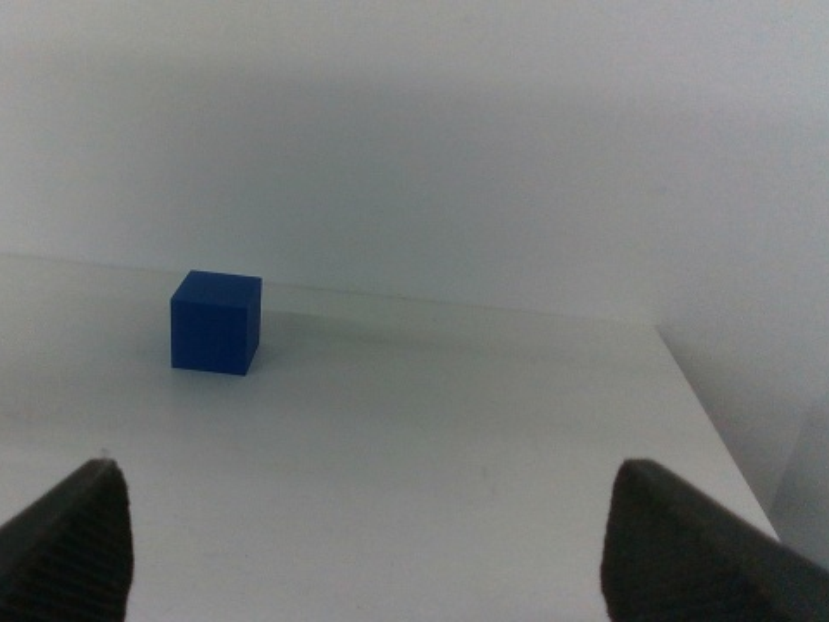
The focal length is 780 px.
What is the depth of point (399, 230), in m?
0.638
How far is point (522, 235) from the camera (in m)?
0.628
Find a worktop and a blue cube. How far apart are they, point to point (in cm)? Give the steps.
Worktop: at (467, 451), depth ≈ 45.7 cm
Blue cube: at (216, 323), depth ≈ 50.0 cm
Difference in the image plane ≈ 16.9 cm
Depth difference = 50.0 - 45.7 = 4.3 cm
Total distance = sqrt(difference in the image plane^2 + depth difference^2) = sqrt(16.9^2 + 4.3^2) = 17.4 cm
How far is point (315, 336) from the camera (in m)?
0.582
